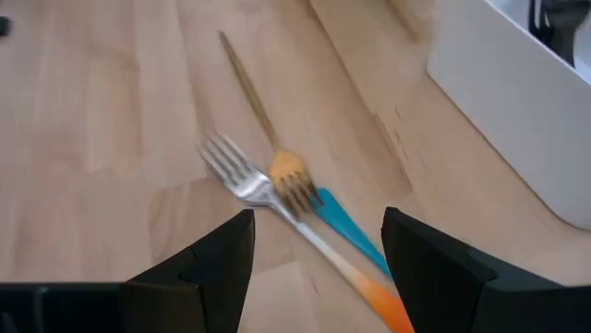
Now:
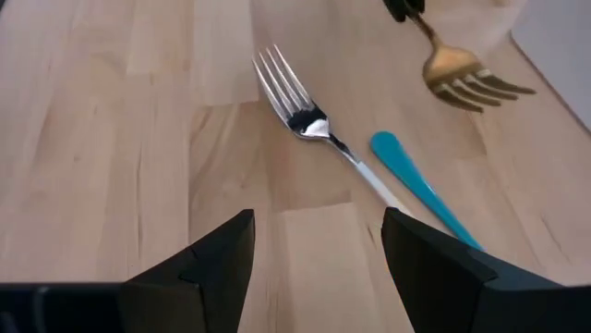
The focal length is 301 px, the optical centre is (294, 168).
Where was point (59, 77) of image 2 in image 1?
[25, 184]
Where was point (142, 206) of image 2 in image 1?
hidden
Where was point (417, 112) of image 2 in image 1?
[349, 162]
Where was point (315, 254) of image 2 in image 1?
[269, 315]
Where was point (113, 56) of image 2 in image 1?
[72, 155]
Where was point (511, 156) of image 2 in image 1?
[434, 190]
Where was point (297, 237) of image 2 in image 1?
[252, 301]
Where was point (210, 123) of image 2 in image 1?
[165, 206]
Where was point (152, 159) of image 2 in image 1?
[118, 250]
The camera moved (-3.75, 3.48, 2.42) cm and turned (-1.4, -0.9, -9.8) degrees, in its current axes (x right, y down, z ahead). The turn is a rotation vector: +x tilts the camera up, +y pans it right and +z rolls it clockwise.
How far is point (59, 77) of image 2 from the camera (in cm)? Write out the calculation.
Same point in image 1: (25, 184)
Lens distortion: small
Without the rotation = (25, 184) rotated by (1.4, 0.9, 9.8) degrees = (35, 131)
Parallax in y = 131 - 77 = 54 px
Pixels from centre = 131 - 168 = -37 px
Depth = (focal length * move down - pixels from centre * move ahead) / parallax = (301 * 3.48 - (-37) * 2.42) / 54 = (1047.48 - (-89.54)) / 54 = 1137.02 / 54 = 21.1 cm
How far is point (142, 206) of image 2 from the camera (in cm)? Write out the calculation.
Same point in image 1: hidden, so can't triangulate
Estimated depth ~ 16.6 cm
